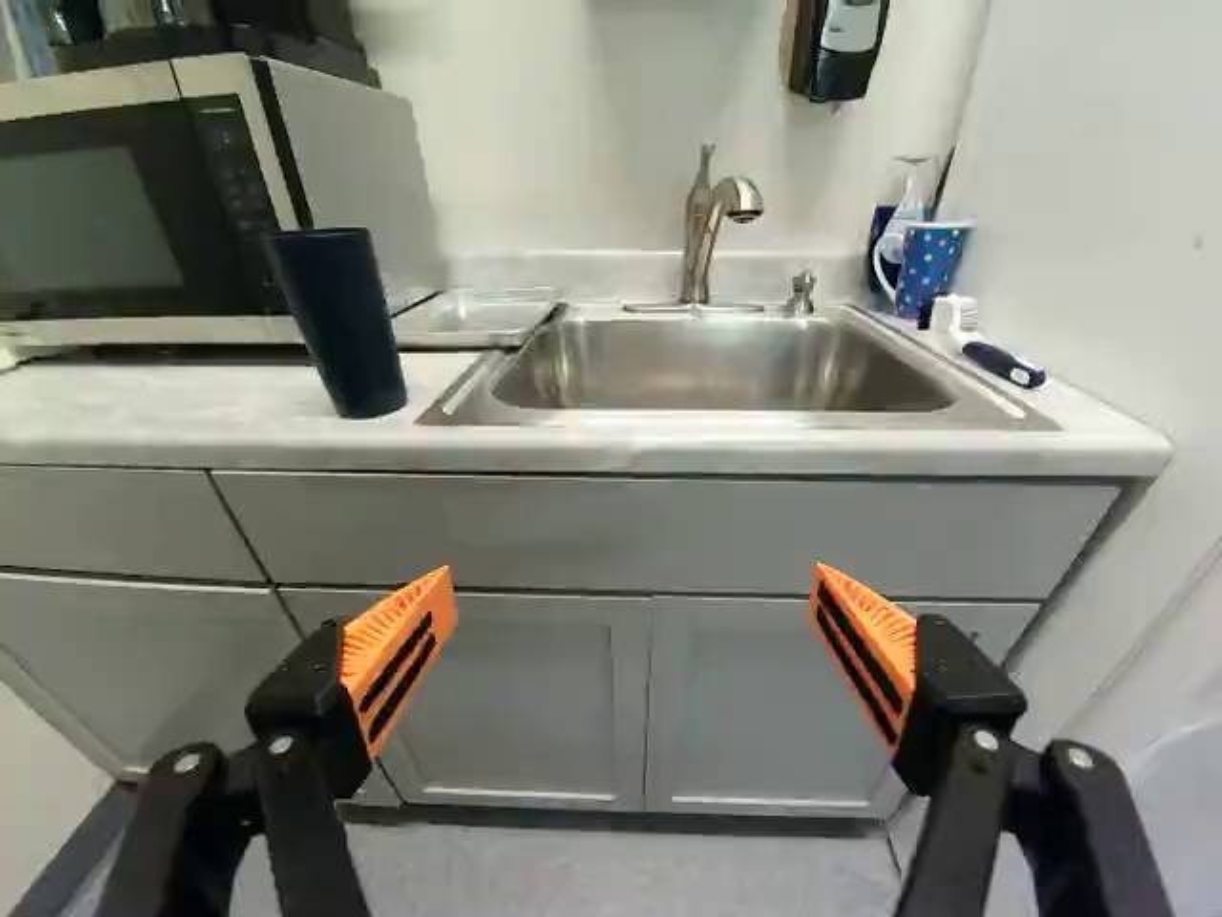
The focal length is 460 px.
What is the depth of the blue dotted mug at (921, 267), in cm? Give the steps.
Real span ≈ 8.5 cm
Edges: (901, 260), (953, 278)
Span in the image = √((953 − 901)² + (278 − 260)²) = 55 px
Depth = focal length × real span ÷ span in the image = 460 × 8.5 ÷ 55 = 71.1 cm
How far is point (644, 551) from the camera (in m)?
0.483
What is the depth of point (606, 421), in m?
0.448
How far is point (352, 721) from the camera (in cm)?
11.6
